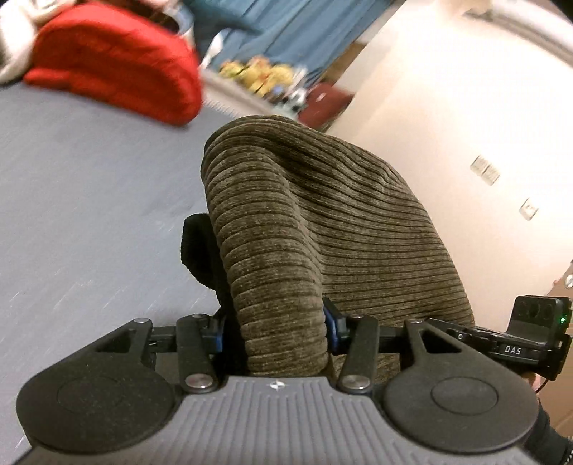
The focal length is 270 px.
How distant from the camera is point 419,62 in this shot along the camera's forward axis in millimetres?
1550

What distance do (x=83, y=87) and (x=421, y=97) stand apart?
1993 mm

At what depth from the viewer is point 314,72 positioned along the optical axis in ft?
6.978

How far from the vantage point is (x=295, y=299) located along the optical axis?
3.74 inches

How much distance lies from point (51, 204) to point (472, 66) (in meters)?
2.309

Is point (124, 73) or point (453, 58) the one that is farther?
point (453, 58)

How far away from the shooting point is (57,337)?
183 millimetres

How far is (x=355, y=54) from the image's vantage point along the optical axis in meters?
2.002

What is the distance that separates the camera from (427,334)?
8.4 centimetres

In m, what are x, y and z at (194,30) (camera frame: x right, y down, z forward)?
(-0.321, -0.795, 0.738)

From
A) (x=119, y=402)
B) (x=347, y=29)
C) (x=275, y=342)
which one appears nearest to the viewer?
(x=119, y=402)

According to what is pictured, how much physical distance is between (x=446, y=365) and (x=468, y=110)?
1949 mm

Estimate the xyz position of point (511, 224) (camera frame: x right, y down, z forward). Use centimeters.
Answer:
(129.0, -10.2, 109.0)

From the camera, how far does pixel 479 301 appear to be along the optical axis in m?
1.177

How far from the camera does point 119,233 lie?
0.341 meters

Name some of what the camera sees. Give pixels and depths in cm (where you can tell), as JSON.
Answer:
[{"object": "brown corduroy pants", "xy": [315, 229]}, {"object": "red folded blanket", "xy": [118, 64], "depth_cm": 53.1}, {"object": "cream wall", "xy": [448, 89], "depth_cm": 140.5}]

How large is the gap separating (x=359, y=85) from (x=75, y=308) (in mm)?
2066

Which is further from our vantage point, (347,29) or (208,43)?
(347,29)
